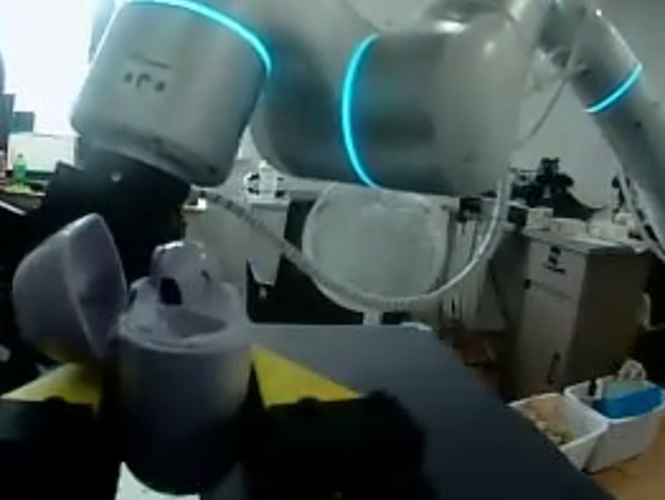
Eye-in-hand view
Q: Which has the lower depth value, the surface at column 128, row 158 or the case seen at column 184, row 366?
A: case seen at column 184, row 366
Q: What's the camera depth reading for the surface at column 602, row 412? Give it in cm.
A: 151.2
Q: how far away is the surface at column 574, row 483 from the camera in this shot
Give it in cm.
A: 41.4
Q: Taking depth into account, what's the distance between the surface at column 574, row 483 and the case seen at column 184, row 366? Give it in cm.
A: 44.9
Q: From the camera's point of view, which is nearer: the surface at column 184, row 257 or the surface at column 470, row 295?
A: surface at column 184, row 257
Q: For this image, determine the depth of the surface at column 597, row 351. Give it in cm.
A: 176.9
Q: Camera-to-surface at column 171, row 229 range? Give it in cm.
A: 26.8
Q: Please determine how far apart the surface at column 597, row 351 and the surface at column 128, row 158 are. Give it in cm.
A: 192.3
